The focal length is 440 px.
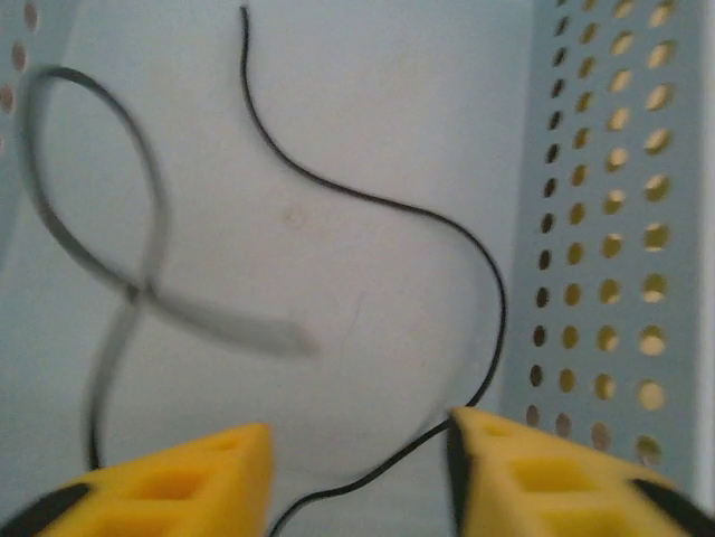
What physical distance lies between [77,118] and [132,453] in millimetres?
121

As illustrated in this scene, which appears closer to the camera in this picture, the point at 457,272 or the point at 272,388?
the point at 272,388

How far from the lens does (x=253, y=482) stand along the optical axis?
0.274ft

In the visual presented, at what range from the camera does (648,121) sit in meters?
0.14

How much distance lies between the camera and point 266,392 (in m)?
0.16

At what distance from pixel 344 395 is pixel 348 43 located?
145 mm

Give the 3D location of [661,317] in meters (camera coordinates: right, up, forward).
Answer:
(0.085, -0.013, 0.119)

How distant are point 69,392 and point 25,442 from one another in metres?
0.02

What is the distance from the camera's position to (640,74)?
14.3 centimetres

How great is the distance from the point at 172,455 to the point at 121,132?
0.13 m

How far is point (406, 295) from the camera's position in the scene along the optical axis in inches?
6.96

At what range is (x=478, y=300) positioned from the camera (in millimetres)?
183

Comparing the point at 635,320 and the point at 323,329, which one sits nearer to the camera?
the point at 635,320

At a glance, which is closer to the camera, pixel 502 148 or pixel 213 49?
pixel 213 49

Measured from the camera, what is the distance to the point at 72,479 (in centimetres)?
14.4

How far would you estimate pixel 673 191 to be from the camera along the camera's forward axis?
12.4cm

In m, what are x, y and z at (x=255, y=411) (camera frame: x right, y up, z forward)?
(-0.035, -0.051, 0.159)
